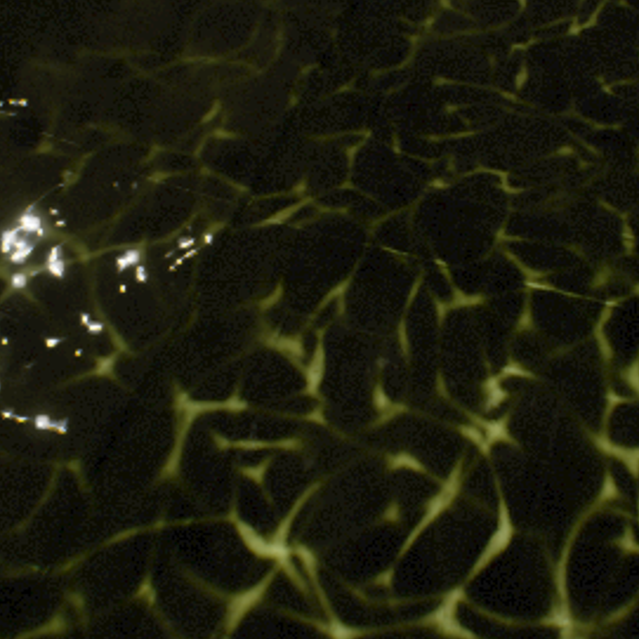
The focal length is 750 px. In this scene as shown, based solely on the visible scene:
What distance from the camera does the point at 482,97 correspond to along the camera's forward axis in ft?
20.0

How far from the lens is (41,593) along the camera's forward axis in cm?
470

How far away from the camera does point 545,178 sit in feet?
18.4

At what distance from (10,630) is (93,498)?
0.72m

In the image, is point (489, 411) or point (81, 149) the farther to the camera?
point (81, 149)

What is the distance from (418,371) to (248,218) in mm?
1726

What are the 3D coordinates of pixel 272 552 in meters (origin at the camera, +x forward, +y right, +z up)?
(4.72, -0.22, -1.29)

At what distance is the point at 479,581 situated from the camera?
4.46 metres

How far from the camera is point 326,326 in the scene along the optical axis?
5233mm

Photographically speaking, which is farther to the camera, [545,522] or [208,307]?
[208,307]

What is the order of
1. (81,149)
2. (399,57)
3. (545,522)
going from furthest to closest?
(399,57), (81,149), (545,522)

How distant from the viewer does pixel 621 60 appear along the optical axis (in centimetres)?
607

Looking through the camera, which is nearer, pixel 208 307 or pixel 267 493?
pixel 267 493

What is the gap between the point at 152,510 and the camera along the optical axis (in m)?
4.80

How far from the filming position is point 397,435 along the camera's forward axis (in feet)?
16.1

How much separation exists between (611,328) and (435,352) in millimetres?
1170

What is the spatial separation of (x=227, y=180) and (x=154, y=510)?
7.61ft

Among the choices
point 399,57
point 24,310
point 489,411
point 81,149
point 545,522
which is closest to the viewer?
point 545,522

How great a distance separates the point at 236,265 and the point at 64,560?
6.60 ft

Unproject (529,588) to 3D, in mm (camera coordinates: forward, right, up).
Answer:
(4398, 1204, -1465)

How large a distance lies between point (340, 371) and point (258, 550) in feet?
3.78

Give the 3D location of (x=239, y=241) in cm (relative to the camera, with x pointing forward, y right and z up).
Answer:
(558, -55, 60)

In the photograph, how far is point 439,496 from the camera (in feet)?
15.4
